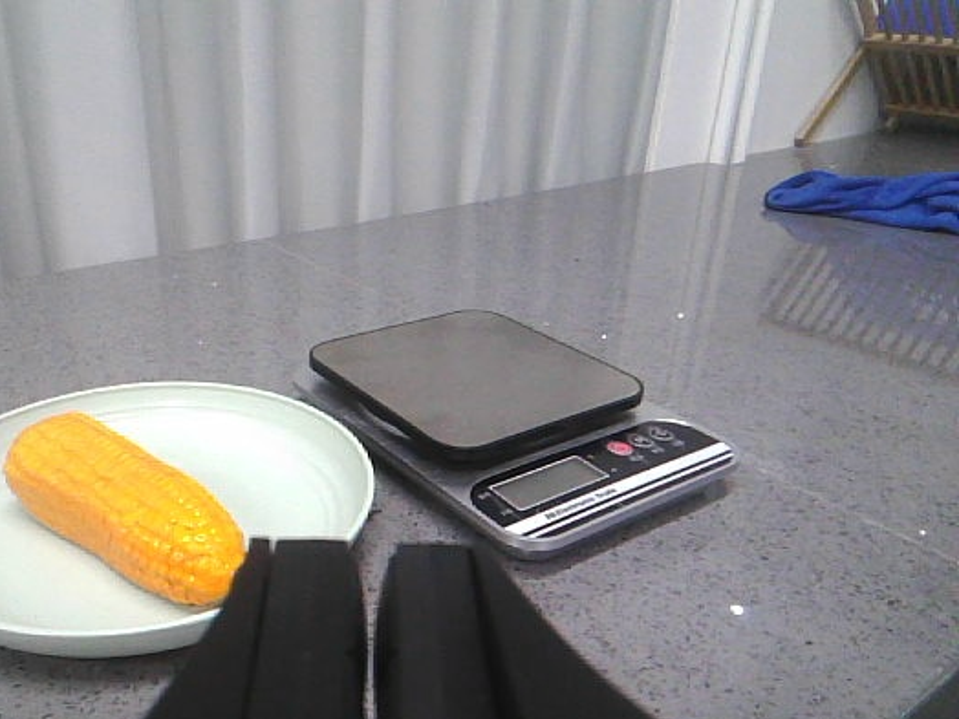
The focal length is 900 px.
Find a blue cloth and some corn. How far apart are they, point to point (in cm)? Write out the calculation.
Blue cloth: pixel (915, 200), depth ≈ 90.4 cm
Corn: pixel (99, 489), depth ≈ 35.5 cm
Offset across the image ≈ 69.0 cm
Depth offset = 90.4 − 35.5 = 54.9 cm
Distance = √(offset across the image² + depth offset²) = √(69.0² + 54.9²) = 88.2 cm
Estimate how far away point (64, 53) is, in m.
0.689
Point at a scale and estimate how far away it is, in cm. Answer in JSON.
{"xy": [538, 443], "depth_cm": 42.0}
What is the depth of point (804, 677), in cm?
31.8
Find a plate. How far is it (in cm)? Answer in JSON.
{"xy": [282, 465], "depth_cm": 42.7}
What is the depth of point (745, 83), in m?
1.124
